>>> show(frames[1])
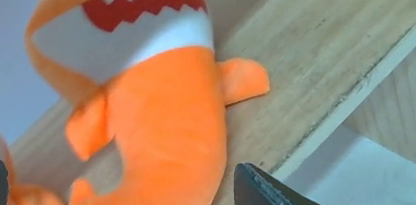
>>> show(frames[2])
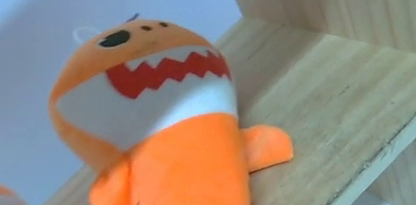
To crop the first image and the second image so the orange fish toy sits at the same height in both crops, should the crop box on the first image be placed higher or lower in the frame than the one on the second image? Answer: higher
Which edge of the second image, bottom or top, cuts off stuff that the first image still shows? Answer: bottom
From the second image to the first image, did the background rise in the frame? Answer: yes
